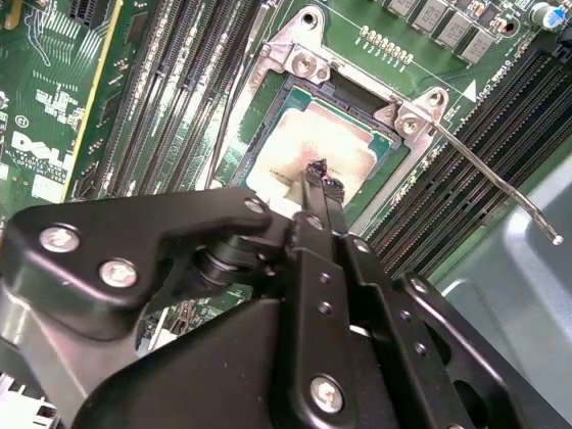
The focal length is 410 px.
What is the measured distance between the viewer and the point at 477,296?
181mm

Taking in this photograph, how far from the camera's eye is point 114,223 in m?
0.079

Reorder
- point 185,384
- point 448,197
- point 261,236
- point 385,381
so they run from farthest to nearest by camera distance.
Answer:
1. point 448,197
2. point 261,236
3. point 385,381
4. point 185,384

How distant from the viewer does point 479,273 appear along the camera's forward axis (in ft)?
0.606

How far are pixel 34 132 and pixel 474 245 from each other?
200 millimetres

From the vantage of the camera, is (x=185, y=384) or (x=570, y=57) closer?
(x=185, y=384)

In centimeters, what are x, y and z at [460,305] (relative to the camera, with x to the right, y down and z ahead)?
(8.2, 4.3, 18.8)

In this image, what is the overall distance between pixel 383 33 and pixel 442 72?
27mm

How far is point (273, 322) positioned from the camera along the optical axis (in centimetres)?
8.2

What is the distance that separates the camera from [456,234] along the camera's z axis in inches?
7.33

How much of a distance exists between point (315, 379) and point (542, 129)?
14.6cm

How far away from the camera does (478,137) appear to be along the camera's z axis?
159 millimetres

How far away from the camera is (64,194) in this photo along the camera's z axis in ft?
0.464

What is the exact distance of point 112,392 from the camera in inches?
2.14

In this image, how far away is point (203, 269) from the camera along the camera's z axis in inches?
4.26

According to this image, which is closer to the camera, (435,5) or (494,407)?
(494,407)

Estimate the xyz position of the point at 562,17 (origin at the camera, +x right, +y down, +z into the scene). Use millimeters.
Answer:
(90, -64, 132)

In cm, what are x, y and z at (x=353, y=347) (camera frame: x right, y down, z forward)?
(1.5, 2.9, 8.7)

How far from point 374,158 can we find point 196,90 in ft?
0.240

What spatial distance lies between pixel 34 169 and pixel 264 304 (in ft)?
0.466

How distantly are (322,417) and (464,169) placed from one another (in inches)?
5.34

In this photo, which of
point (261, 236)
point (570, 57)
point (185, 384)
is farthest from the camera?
point (570, 57)

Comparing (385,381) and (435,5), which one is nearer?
(385,381)
